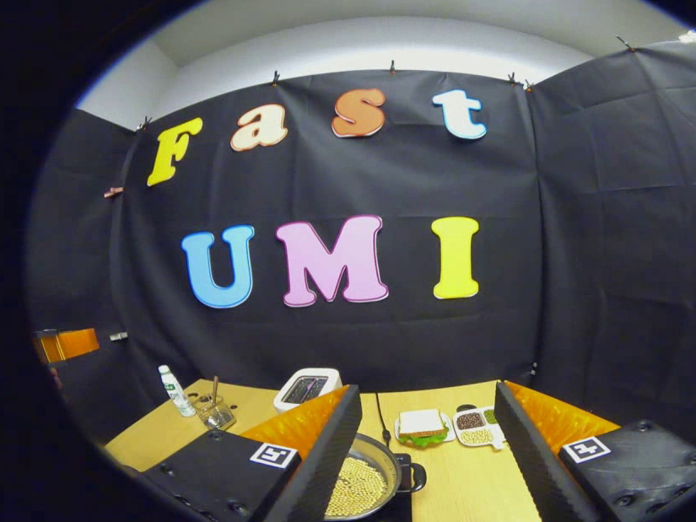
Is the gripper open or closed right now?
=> The gripper is open, with a wide gap between its two fingers.
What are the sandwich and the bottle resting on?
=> They are on a light wooden tabletop.
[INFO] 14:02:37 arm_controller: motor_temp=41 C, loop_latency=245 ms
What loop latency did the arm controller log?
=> The logged loop latency was 245 ms.
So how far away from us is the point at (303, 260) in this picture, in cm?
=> 89.6 cm
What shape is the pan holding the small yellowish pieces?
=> Round
